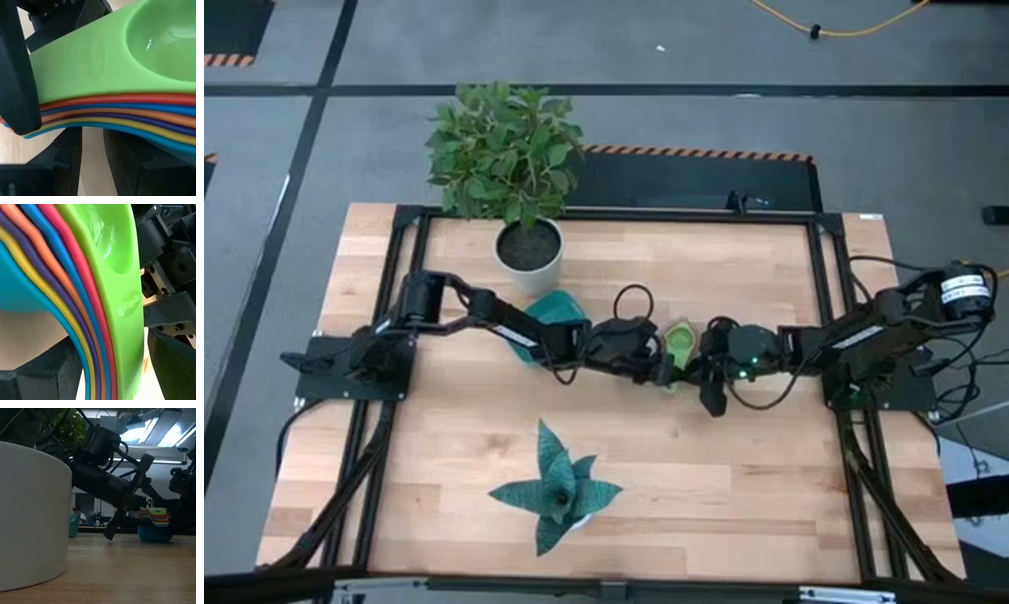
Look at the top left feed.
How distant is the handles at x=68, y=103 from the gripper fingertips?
0.046 m, roughly.
